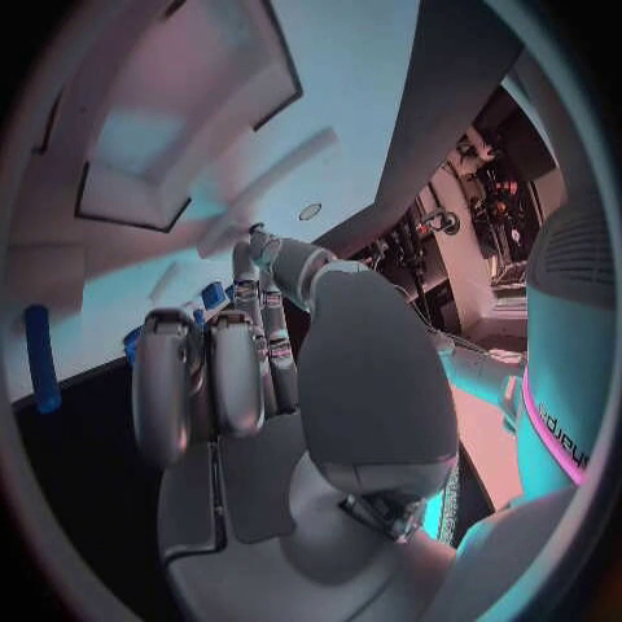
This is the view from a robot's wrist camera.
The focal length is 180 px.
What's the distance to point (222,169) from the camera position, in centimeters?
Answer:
6.5 centimeters
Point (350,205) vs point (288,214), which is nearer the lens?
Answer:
Point (288,214)
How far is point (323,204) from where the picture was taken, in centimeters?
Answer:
15.4 centimeters
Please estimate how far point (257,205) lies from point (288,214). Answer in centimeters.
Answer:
3.7 centimeters
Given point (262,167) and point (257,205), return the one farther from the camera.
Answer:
Point (257,205)
